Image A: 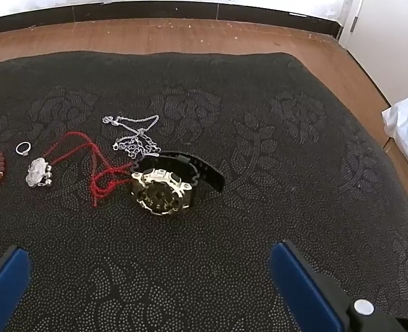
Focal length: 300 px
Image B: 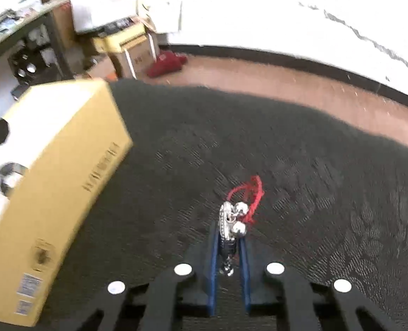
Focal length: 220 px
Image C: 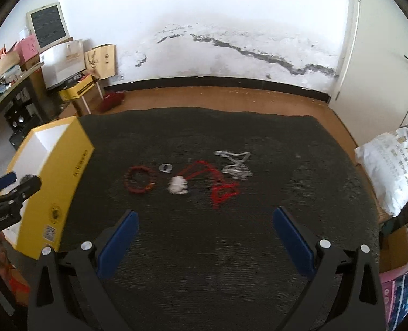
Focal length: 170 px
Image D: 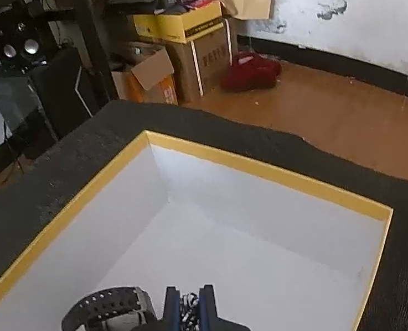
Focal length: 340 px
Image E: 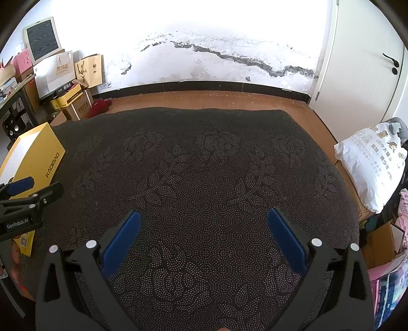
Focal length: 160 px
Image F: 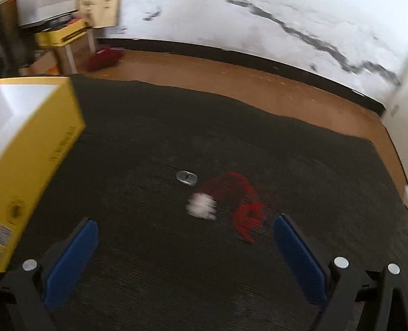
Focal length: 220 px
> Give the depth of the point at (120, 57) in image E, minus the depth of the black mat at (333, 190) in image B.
0.86 meters
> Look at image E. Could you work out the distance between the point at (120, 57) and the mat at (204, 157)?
1.56 meters
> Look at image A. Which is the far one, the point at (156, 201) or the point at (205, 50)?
the point at (205, 50)
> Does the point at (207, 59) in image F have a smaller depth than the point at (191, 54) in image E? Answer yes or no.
no
